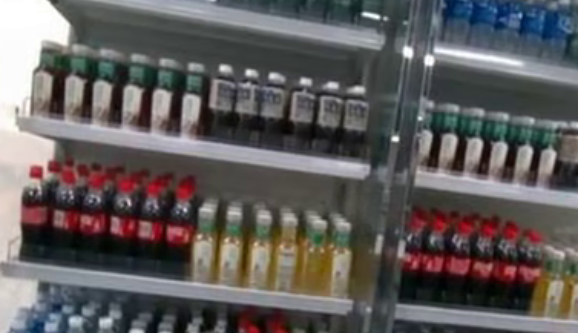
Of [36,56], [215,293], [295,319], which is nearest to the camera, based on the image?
[215,293]

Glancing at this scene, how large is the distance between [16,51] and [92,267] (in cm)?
82.9

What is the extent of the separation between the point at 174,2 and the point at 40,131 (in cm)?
45.5

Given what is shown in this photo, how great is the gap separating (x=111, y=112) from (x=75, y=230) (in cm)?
30.8

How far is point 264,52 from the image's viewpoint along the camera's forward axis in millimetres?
1538

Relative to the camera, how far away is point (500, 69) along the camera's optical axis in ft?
4.630

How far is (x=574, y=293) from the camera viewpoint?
4.500 feet

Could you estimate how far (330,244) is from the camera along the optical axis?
52.74 inches

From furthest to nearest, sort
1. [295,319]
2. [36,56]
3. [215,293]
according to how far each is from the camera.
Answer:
[36,56]
[295,319]
[215,293]

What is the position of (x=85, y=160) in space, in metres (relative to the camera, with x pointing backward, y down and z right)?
(-1.548, -0.016, -0.618)

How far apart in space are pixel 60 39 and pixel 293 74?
2.515 feet

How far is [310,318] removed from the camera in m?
1.470

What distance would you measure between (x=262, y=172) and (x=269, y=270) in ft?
1.213

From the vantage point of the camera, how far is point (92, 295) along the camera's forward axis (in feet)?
4.757

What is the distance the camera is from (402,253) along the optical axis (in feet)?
3.994

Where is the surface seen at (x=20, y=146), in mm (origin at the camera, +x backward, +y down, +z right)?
(-1641, -61, -860)

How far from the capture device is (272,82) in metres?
1.336

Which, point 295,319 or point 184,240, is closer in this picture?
point 184,240

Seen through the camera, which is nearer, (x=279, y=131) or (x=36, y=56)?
(x=279, y=131)

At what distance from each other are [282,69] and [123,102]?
1.621ft

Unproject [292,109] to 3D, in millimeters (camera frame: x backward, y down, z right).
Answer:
(-1342, -144, 9)

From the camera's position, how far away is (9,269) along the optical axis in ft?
4.003

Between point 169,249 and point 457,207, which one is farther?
point 457,207
